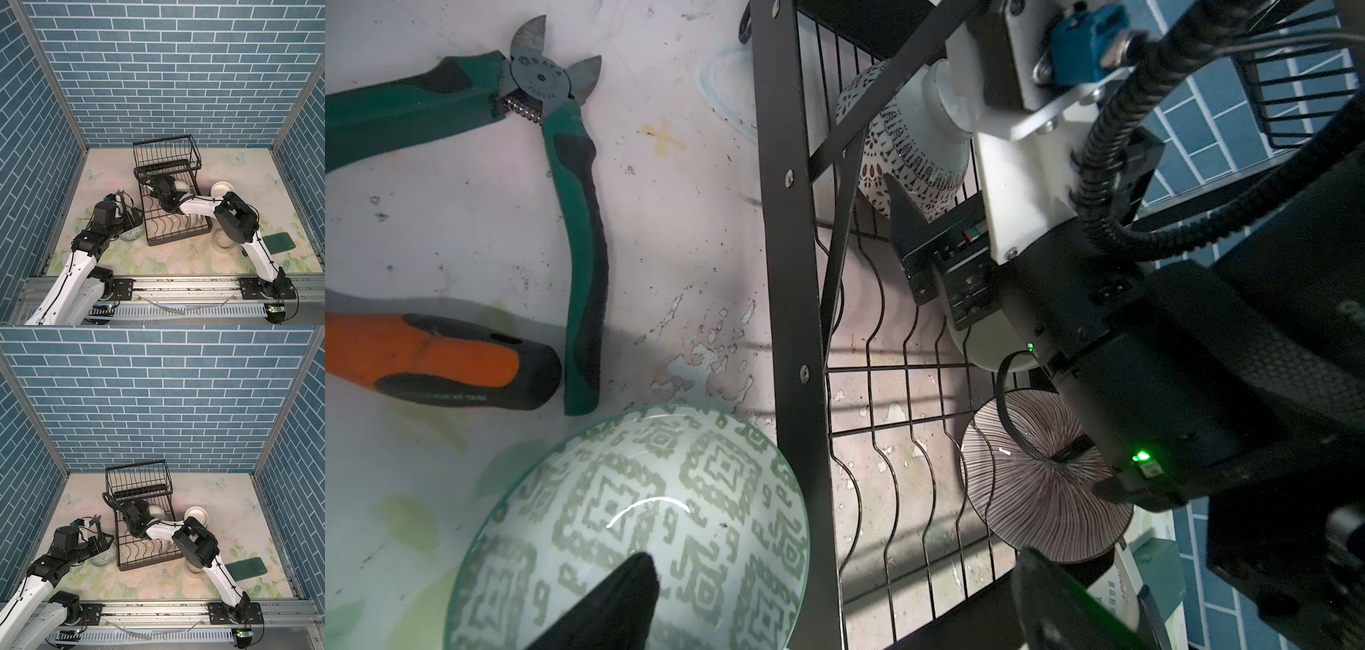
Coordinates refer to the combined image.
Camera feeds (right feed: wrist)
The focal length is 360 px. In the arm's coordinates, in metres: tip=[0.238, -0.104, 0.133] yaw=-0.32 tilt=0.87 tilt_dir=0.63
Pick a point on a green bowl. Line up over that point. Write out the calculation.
Green bowl: at (629, 523)
Spot straight below the gripper: (698, 504)
Gap right in the picture: about -0.031 m
Gap up in the picture: about -0.006 m
Picture right, in the arm's axes = (cos(yaw), sin(yaw)) = (cos(-0.32), sin(-0.32)) = (0.949, -0.315)
Picture up, in the arm's axes = (-sin(yaw), cos(yaw)) = (0.315, 0.949)
Move = gap right * picture right + gap up * picture up = -0.031 * (0.949, -0.315) + (-0.006) * (0.315, 0.949) = (-0.031, 0.004) m
Goal = tip + move = (0.238, -0.104) + (-0.031, 0.004) = (0.207, -0.100) m
Length of the move = sqrt((-0.031)^2 + 0.004^2) = 0.031 m
Lined up before the move (within 0.02 m)? 0.031 >= 0.02, so no
